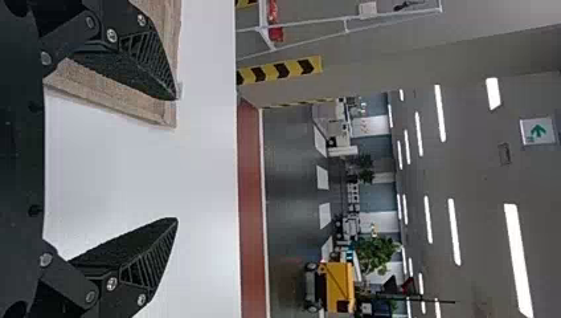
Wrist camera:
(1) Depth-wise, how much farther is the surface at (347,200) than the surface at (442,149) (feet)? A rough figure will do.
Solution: by 18 ft
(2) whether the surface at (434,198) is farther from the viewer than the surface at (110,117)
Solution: Yes.
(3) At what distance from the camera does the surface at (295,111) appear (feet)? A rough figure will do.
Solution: Somewhere near 17 ft.
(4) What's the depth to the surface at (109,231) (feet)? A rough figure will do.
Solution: Estimated at 1 ft.
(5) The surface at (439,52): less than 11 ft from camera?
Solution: Yes.
